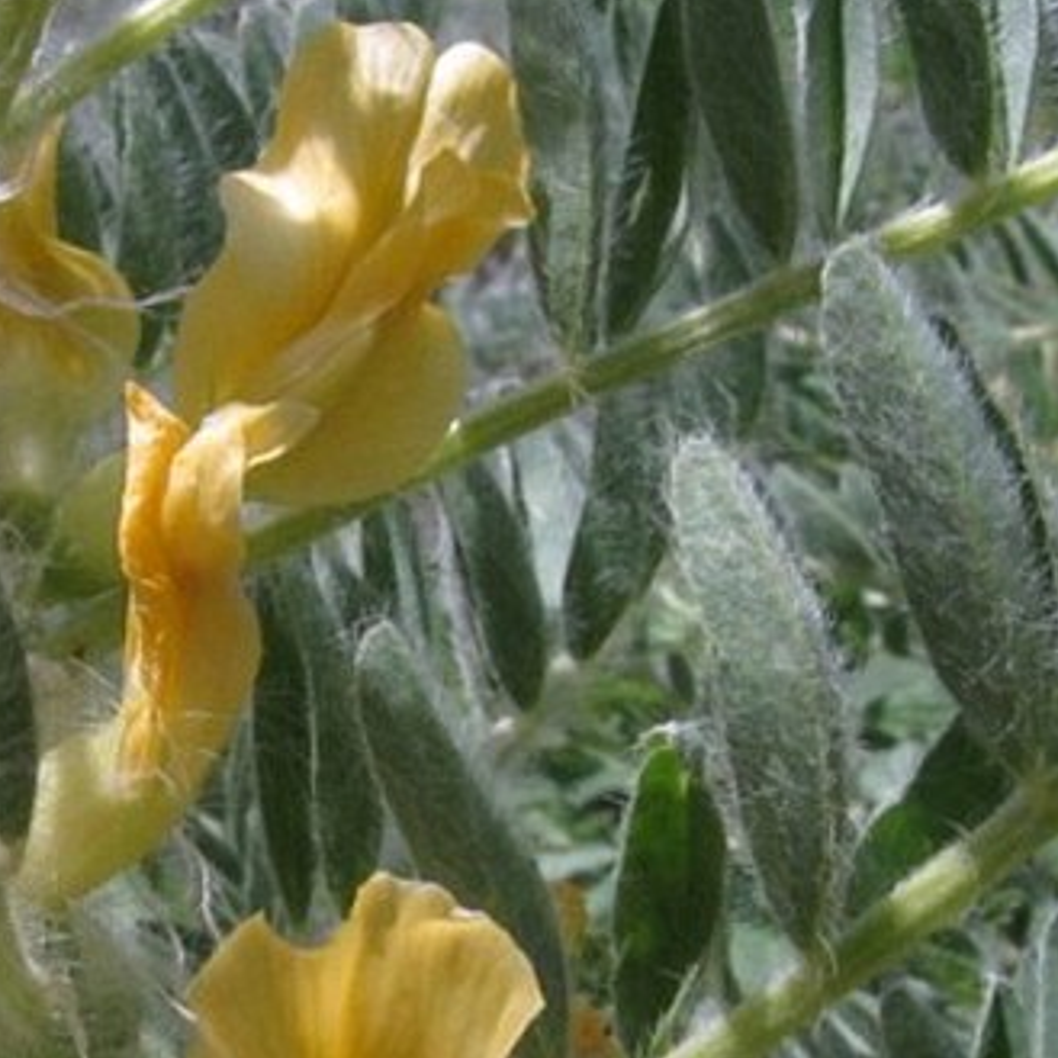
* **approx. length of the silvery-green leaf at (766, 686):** 20 millimeters
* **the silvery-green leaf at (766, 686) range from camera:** 195 millimeters
